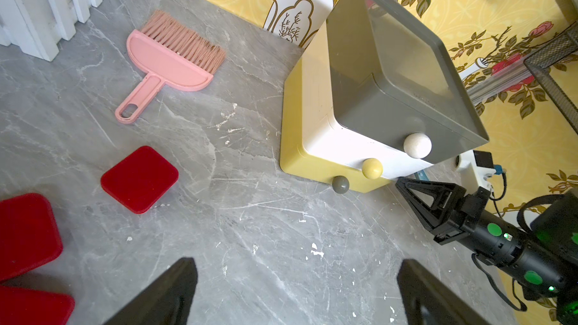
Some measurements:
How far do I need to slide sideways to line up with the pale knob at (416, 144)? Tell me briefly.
0.141m to the right to line up with the pale knob at (416, 144).
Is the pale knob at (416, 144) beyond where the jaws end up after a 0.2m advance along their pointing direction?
no
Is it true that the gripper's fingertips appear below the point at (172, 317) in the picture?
No.
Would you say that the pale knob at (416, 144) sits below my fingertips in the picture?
No.
